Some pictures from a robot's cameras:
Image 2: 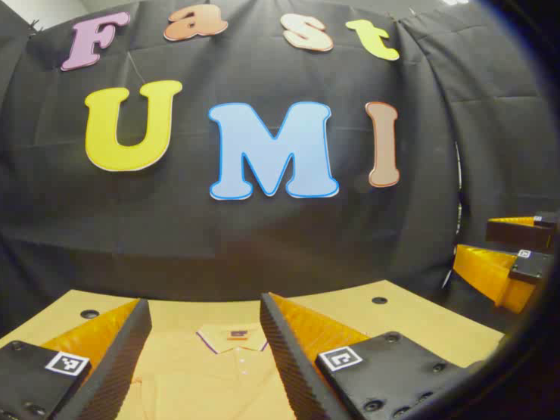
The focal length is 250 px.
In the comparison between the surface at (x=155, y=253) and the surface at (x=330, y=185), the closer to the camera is the surface at (x=155, y=253).
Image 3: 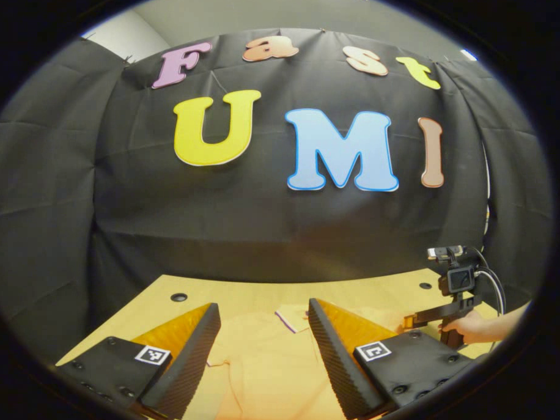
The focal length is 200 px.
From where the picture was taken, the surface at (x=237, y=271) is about 63 cm away.
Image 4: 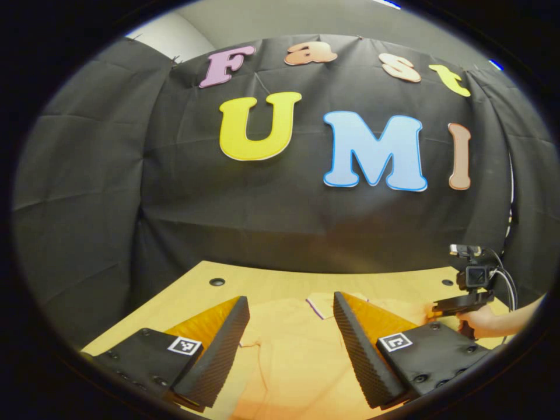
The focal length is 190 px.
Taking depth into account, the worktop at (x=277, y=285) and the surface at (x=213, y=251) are 32 cm apart.
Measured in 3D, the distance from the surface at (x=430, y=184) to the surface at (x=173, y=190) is 105 cm.
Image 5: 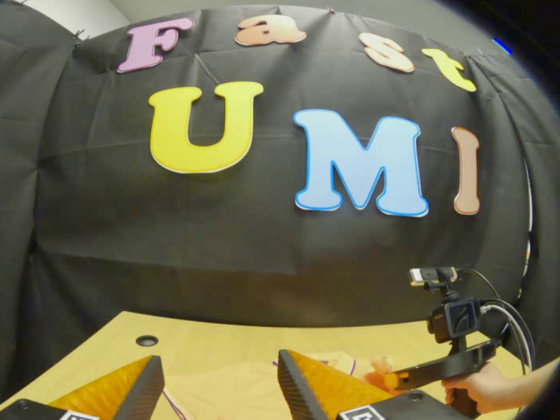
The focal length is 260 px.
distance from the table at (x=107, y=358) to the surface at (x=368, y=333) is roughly 65 cm
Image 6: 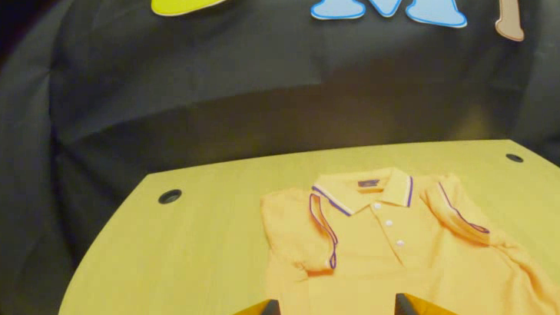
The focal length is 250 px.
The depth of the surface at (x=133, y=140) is 60 cm.
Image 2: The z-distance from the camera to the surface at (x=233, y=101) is 66 cm.
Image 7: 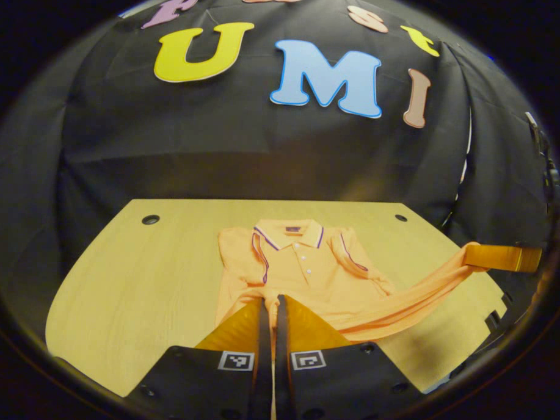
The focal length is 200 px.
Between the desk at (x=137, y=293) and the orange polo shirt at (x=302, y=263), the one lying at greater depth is the orange polo shirt.
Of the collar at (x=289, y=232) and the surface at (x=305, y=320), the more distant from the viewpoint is the collar at (x=289, y=232).
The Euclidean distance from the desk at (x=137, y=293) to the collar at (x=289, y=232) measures 37 cm.
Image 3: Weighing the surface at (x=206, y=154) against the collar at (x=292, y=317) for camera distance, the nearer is the collar at (x=292, y=317).
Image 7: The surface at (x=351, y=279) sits 34 cm from the camera.
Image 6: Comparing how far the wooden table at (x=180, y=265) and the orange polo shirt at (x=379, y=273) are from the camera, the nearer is the orange polo shirt.
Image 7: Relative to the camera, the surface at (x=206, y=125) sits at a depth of 51 cm.
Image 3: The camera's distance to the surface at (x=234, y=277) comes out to 64 cm.
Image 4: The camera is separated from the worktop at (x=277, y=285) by 56 cm.
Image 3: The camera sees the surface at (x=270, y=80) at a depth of 60 cm.
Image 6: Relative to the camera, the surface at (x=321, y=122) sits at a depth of 56 cm.
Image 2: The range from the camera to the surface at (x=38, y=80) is 46 cm.
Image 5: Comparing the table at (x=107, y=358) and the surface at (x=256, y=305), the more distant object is the surface at (x=256, y=305).
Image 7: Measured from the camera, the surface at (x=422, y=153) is 58 cm away.
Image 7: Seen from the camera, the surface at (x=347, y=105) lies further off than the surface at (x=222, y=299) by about 25 cm.
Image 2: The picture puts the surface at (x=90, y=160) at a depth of 56 cm.
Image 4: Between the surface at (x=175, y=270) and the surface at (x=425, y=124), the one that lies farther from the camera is the surface at (x=175, y=270).
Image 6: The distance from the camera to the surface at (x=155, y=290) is 25 cm.
